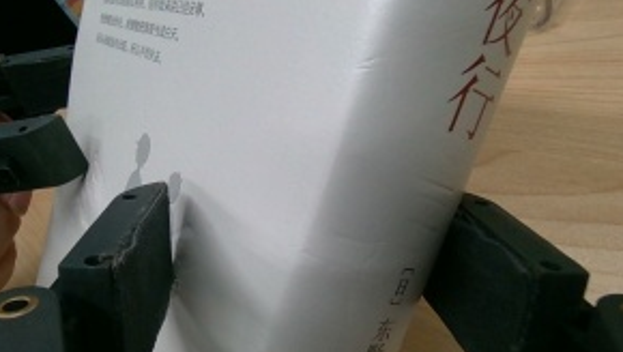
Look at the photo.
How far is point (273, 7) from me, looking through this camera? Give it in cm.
8.1 cm
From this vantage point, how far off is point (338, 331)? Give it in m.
0.075 m
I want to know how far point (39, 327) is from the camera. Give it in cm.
5.3 cm
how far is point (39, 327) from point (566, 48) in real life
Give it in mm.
263 mm
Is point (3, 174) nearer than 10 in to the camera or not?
yes
